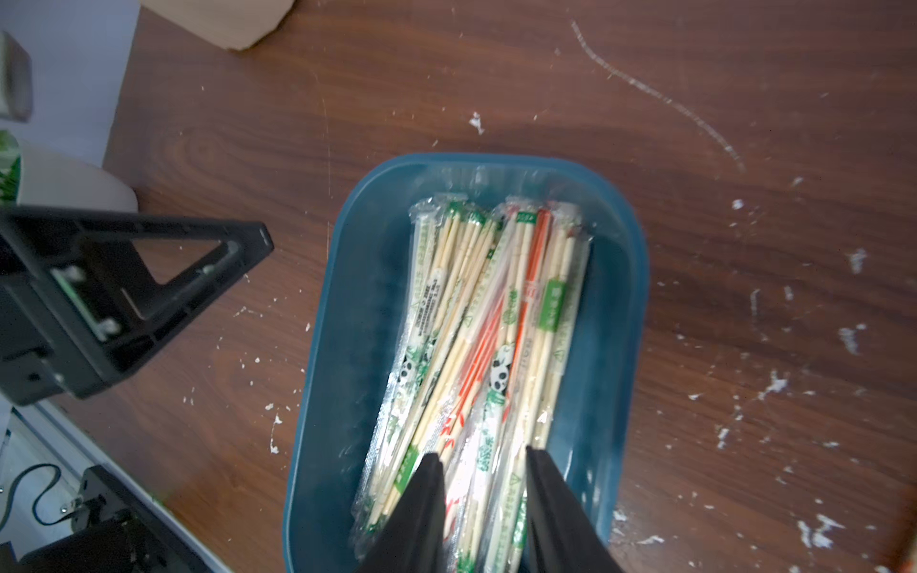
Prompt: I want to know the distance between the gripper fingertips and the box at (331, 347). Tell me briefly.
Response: My estimate: 136 millimeters.

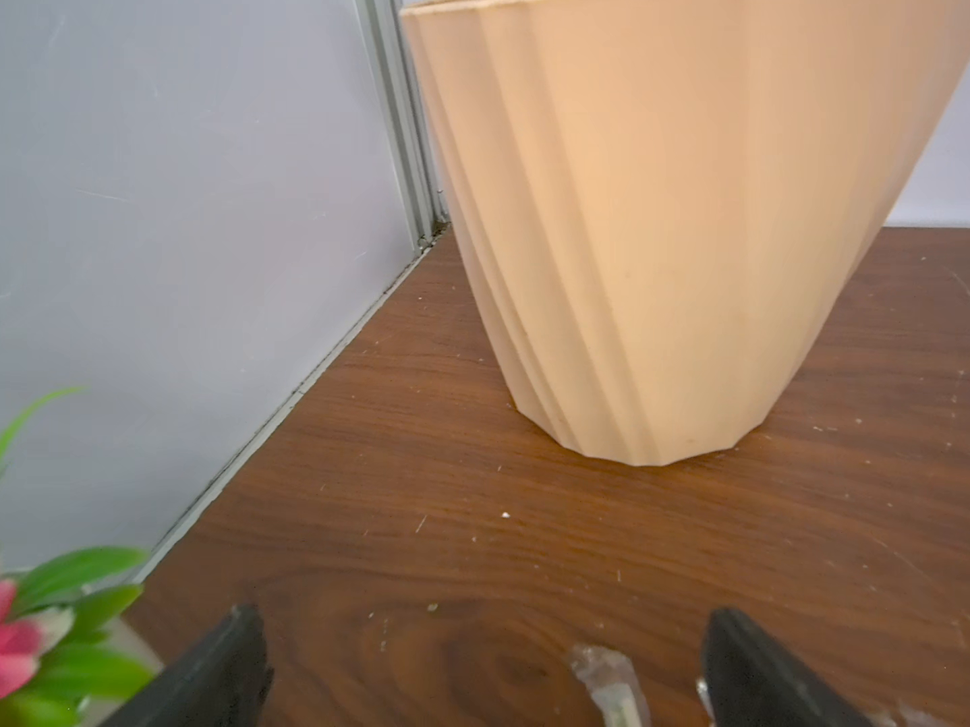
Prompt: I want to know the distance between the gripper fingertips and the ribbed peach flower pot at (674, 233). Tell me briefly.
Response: My estimate: 117 millimeters.

